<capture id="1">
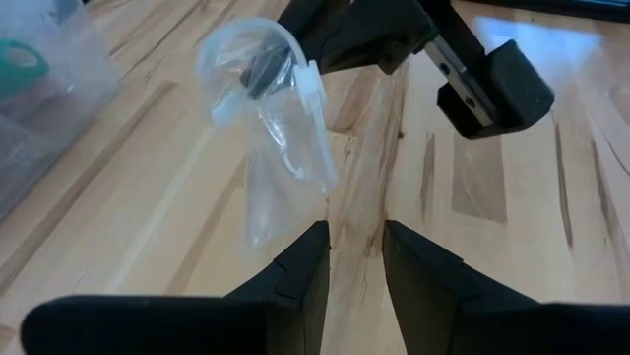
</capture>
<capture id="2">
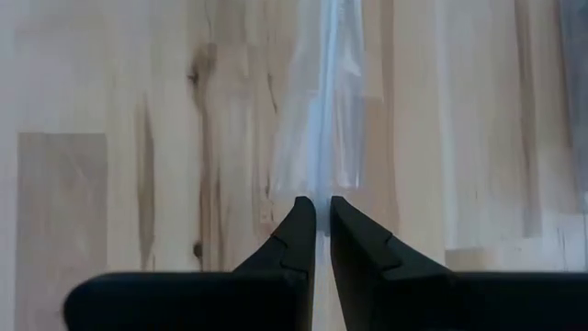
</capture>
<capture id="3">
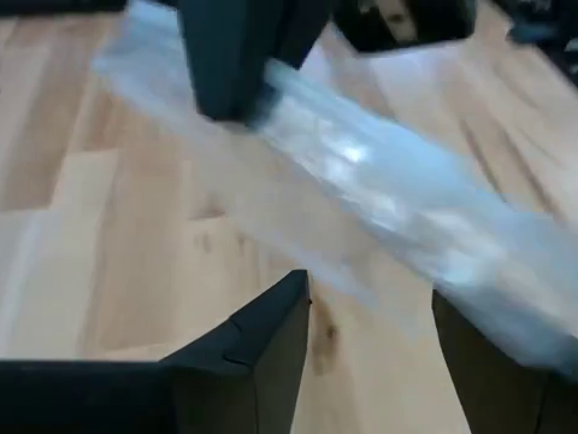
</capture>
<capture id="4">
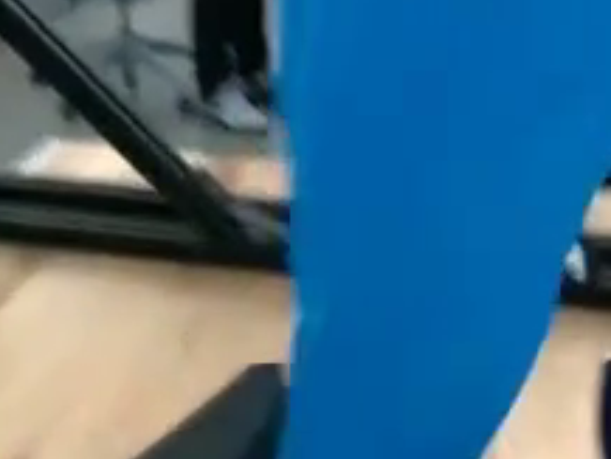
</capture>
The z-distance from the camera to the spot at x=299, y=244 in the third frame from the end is 69 mm.
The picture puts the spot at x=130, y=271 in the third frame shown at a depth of 248 mm.
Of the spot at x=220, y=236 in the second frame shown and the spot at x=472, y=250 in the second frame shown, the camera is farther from the spot at x=472, y=250 in the second frame shown.
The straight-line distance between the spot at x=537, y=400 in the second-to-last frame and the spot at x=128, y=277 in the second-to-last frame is 233 mm.
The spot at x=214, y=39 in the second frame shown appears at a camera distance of 187 mm.
